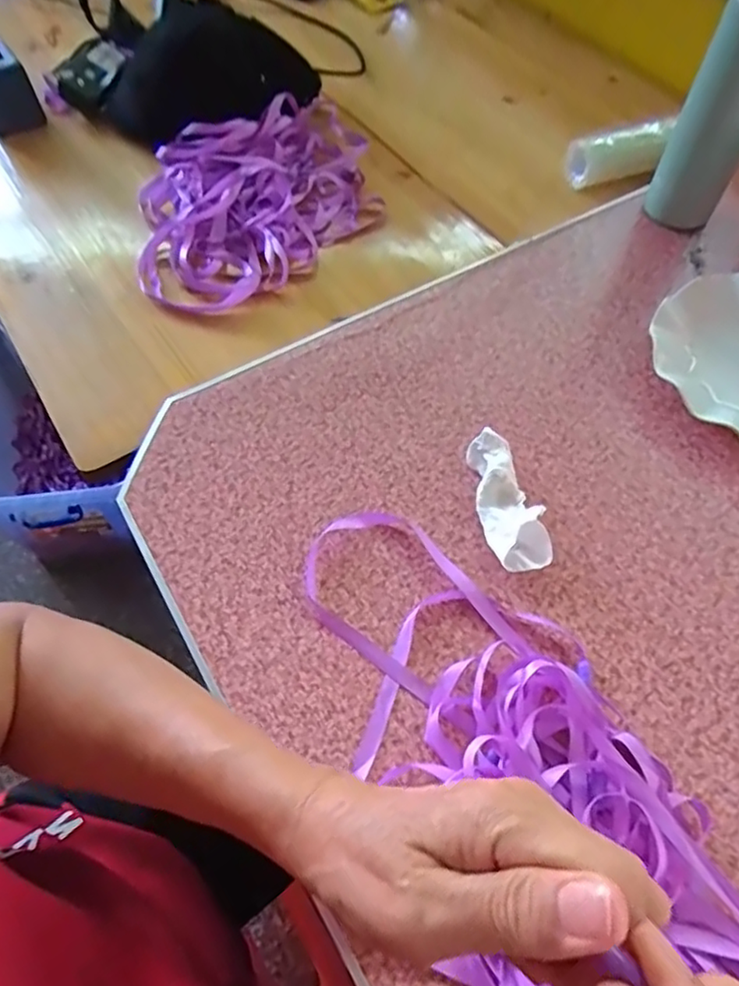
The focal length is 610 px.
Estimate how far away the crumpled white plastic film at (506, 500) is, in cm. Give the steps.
Edge pixels: (485, 426), (532, 570)
Physical size ~ 10.9 cm
Size in the image = sqrt((532 - 485)**2 + (570 - 426)**2) = 151 px
Depth = focal length * physical size / size in the image = 610 * 10.9 / 151 = 44.0 cm
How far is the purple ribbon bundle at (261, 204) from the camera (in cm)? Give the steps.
Edge pixels: (138, 282), (381, 199)
Physical size ~ 25.9 cm
Size in the image = sqrt((381 - 138)**2 + (282 - 199)**2) = 257 px
Depth = focal length * physical size / size in the image = 610 * 25.9 / 257 = 61.5 cm
